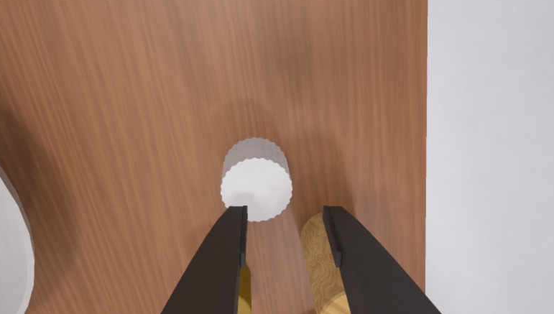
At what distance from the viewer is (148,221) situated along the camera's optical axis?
0.228 m

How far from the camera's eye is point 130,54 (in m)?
0.191

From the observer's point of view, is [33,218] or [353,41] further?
[33,218]

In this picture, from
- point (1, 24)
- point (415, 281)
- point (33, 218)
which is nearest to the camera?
point (1, 24)

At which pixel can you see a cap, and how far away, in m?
(256, 178), 0.191 m

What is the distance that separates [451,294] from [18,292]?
25.2 centimetres

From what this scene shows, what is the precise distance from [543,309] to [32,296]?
327 millimetres

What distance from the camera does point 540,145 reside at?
8.91 inches

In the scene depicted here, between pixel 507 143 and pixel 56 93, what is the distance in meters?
0.237

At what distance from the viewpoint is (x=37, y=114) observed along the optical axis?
0.199m

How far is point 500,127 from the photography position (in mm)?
220

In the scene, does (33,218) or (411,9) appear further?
(33,218)

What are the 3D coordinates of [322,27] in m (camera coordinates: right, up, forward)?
(0.022, 0.061, 0.193)

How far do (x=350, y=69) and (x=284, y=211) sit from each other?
8.6cm

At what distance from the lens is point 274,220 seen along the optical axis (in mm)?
233

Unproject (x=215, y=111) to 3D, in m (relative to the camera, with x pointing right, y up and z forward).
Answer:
(-0.031, 0.023, 0.205)

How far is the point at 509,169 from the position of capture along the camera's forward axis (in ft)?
0.758

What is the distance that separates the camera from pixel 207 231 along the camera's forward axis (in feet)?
0.764
